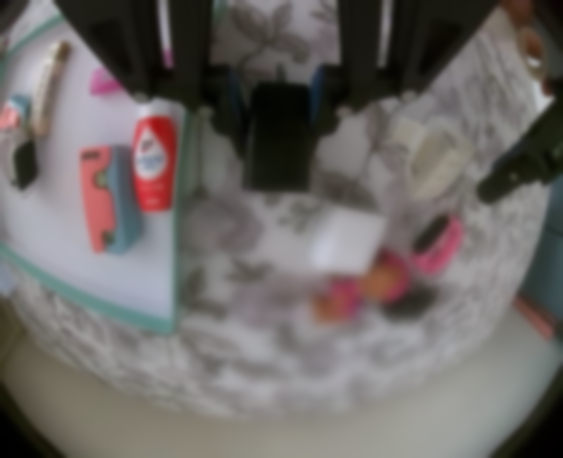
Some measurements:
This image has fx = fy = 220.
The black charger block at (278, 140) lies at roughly 8.6 centimetres from the camera.
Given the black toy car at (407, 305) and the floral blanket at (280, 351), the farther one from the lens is the floral blanket.
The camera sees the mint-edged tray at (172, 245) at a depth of 10.6 centimetres.
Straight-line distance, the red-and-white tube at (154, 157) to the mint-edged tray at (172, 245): 4.8 centimetres.
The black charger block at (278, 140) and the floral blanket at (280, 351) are 19.1 centimetres apart.
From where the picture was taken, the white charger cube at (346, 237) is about 12.6 centimetres away.
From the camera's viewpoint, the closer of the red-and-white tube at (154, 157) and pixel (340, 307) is the red-and-white tube at (154, 157).
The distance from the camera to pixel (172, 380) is 19.9 centimetres.
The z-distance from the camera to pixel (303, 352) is 19.6 centimetres.
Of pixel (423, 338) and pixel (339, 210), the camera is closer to pixel (339, 210).
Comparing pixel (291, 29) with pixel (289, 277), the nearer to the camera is pixel (291, 29).
